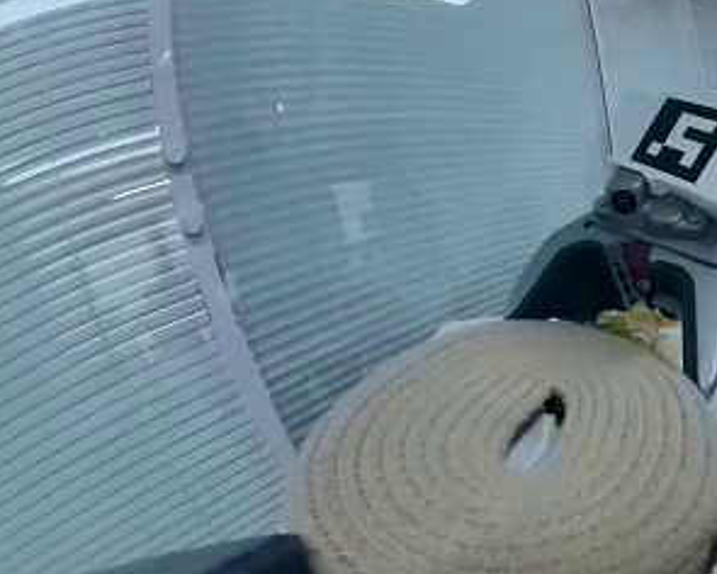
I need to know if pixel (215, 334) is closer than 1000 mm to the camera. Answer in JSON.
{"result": true}
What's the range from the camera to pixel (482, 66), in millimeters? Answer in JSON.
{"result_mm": 735}
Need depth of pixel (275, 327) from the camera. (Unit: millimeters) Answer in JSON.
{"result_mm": 603}
